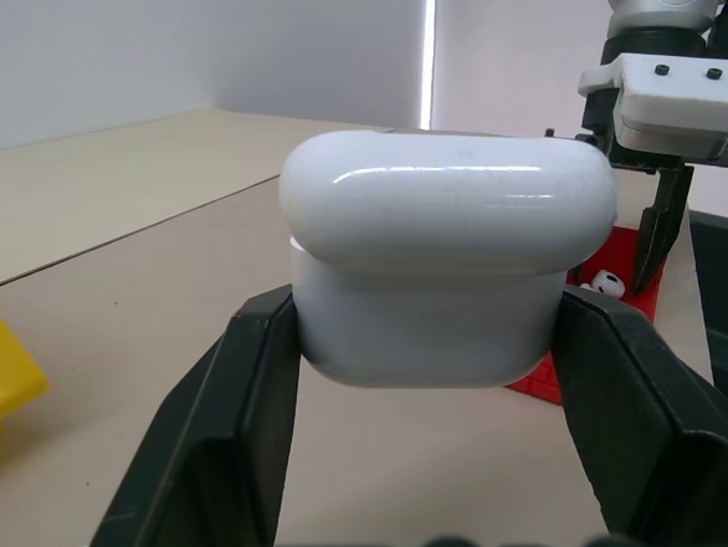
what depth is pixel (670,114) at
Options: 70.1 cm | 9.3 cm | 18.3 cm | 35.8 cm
18.3 cm

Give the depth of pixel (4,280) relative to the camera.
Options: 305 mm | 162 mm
305 mm

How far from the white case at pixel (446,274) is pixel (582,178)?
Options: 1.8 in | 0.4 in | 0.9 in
0.9 in

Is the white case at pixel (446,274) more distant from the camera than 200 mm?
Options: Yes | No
No

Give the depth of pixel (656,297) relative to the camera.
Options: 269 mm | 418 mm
269 mm

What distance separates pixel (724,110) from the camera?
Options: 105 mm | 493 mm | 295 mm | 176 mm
176 mm

